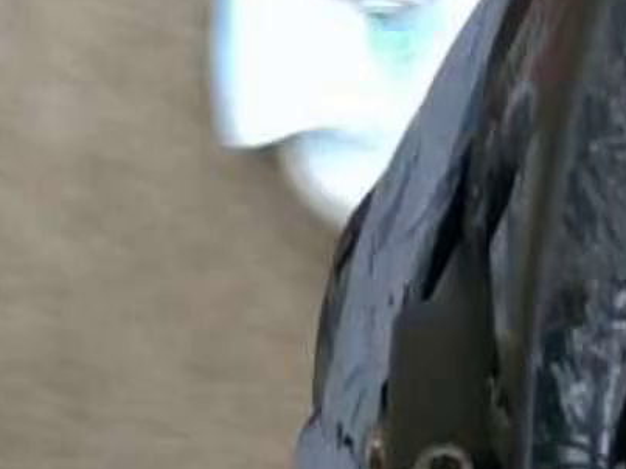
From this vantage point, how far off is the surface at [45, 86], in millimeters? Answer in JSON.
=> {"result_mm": 314}
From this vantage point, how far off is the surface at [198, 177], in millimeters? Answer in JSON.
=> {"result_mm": 326}
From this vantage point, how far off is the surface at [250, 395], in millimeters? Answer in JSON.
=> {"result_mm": 313}
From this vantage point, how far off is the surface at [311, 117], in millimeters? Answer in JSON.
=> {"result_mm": 326}
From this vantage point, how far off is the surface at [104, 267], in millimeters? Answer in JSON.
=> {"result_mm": 306}
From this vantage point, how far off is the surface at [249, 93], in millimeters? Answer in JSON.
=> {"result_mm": 325}
